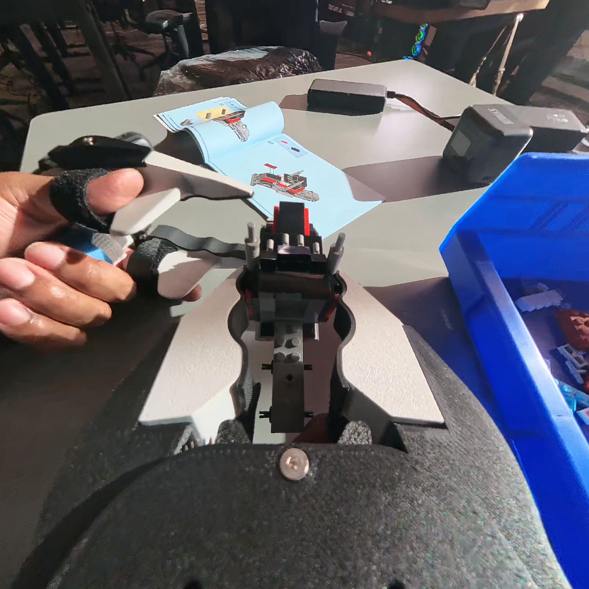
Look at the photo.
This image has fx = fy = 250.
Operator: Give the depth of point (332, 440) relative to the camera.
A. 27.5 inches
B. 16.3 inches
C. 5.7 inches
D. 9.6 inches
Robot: C
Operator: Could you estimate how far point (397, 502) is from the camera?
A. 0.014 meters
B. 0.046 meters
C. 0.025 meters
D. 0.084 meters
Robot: B
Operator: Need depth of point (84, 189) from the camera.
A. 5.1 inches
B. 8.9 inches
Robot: A
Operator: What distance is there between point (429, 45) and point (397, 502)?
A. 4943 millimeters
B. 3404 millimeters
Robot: A
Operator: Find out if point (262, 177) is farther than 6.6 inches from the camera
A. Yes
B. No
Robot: A
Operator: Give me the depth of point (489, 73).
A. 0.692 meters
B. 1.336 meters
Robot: B
